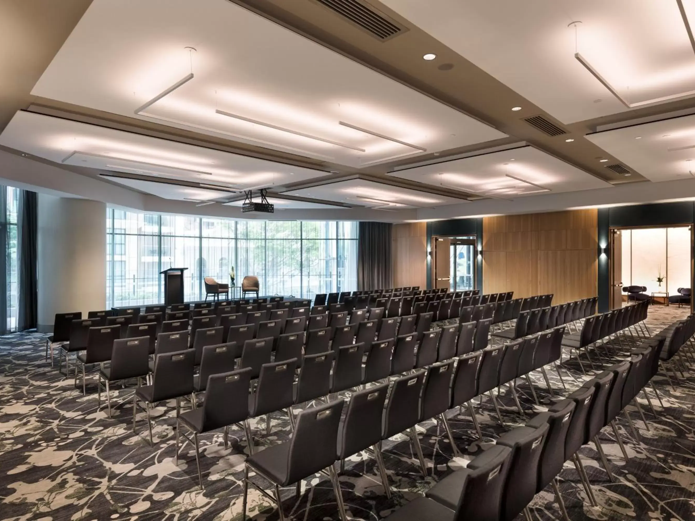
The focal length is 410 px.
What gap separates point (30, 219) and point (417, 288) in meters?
11.5

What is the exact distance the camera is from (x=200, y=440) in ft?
13.6

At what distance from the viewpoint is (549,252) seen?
47.6 ft

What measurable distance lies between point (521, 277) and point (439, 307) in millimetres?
7233

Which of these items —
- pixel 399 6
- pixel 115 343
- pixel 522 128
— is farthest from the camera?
pixel 522 128

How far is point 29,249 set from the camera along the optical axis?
37.7 feet

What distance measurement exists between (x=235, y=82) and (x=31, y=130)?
12.9 ft

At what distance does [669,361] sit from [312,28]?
7659 millimetres

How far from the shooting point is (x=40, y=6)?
3.61m

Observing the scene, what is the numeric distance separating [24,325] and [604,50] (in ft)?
45.2

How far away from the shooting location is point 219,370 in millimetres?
4463

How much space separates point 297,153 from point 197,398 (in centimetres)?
446

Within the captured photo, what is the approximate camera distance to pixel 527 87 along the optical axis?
492 centimetres

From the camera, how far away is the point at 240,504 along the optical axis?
9.94 ft

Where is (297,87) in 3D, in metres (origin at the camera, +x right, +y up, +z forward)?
(-0.59, 2.08, 4.99)

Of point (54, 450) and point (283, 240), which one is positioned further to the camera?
point (283, 240)

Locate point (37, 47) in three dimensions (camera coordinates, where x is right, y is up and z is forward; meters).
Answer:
(-3.09, 2.13, 4.26)

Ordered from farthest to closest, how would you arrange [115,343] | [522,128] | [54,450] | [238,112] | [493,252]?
[493,252] → [522,128] → [238,112] → [115,343] → [54,450]

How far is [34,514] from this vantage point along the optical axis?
9.81ft

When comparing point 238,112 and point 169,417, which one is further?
point 238,112

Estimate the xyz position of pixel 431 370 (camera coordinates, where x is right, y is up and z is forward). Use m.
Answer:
(0.71, -0.93, 3.47)

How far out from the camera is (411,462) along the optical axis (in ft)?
11.8

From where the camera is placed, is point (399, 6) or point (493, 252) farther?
point (493, 252)
